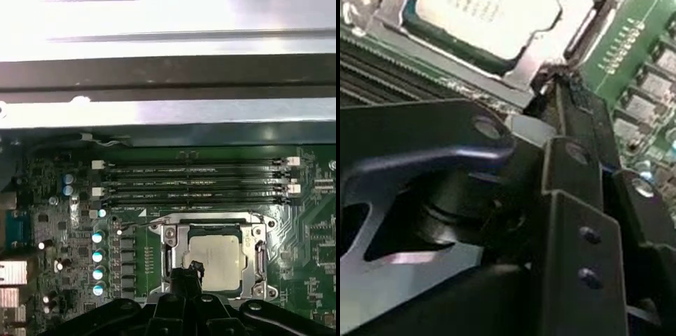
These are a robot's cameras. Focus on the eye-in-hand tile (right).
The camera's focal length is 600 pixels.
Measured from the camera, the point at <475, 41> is 0.205 m away.
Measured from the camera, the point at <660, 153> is 0.238 m away.
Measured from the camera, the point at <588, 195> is 0.109 m away.
